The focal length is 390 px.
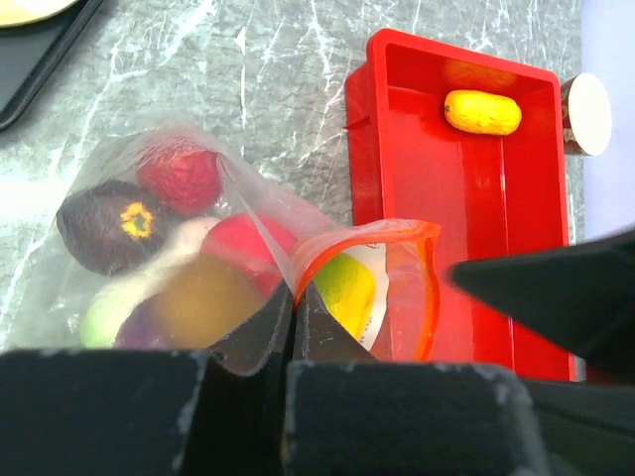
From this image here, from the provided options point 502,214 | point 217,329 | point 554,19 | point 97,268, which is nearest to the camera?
point 217,329

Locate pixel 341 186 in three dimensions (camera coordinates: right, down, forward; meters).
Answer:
(0.027, -0.057, 0.416)

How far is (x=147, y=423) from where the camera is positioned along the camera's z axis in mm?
30

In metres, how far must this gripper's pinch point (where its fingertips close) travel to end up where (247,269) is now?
0.107

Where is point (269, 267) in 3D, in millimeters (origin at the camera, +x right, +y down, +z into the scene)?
(-30, 17, 250)

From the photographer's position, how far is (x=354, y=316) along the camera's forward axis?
0.241 m

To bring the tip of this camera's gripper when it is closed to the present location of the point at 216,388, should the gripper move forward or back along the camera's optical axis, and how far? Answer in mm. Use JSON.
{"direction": "back", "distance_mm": 109}

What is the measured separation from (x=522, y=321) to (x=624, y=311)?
1.72 inches

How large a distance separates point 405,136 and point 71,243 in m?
0.354

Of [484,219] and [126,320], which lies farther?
[484,219]

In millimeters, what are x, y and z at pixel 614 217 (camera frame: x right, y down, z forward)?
(508, -39, 653)

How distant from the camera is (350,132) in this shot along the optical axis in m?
0.411

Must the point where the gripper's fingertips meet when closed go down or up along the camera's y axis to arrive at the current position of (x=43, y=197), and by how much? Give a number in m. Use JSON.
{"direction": "up", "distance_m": 0.050}

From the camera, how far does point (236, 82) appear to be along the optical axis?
362 millimetres

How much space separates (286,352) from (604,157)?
0.789 metres

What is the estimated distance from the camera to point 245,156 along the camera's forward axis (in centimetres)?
36.5

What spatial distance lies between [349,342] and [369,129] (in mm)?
320

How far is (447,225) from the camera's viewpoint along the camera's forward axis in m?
0.484

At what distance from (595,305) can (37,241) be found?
358 millimetres

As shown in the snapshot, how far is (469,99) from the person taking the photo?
1.490 feet

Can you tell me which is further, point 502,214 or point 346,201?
point 502,214

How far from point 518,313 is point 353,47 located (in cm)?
34.4

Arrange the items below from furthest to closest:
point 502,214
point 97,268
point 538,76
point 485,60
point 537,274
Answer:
point 502,214, point 538,76, point 485,60, point 97,268, point 537,274

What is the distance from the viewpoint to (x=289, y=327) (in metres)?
0.098

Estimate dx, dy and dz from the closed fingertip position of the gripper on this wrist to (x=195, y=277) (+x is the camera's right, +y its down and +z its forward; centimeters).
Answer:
(-7.1, 0.6, 9.8)

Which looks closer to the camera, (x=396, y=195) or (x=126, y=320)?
(x=126, y=320)

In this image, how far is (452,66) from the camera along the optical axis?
40.8 centimetres
